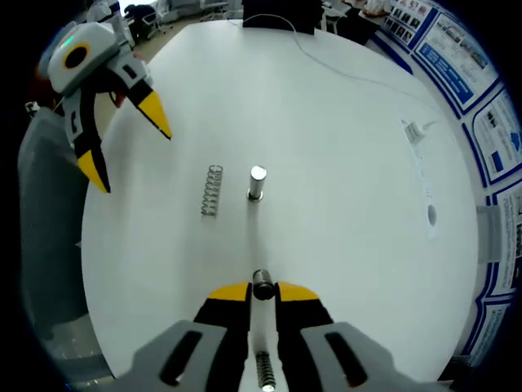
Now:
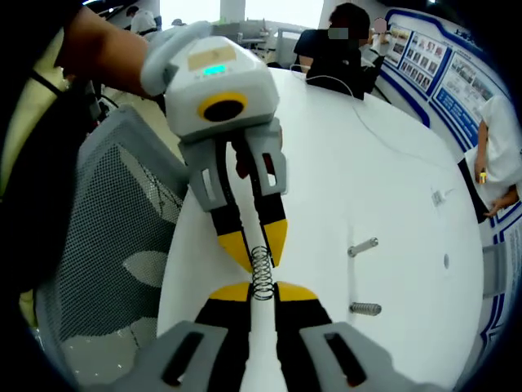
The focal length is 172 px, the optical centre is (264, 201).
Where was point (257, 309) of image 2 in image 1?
[141, 271]
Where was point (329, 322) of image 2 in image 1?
on the gripper
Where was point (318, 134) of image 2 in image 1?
[233, 67]
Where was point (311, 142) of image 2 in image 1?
[220, 76]
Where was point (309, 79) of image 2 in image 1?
[245, 22]
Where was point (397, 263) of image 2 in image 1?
[344, 215]
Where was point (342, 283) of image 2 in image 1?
[239, 242]
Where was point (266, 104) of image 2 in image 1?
moved
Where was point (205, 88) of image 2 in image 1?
moved
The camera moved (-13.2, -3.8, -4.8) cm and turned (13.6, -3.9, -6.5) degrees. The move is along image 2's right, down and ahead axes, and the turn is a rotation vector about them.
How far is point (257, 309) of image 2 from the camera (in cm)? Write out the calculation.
Same point in image 1: (141, 271)
Lens distortion: too large to triangulate
Depth ≈ 18.5 cm
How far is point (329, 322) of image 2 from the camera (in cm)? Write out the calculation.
Same point in image 1: it moves with the camera, so can't triangulate
Depth ≈ 5.6 cm
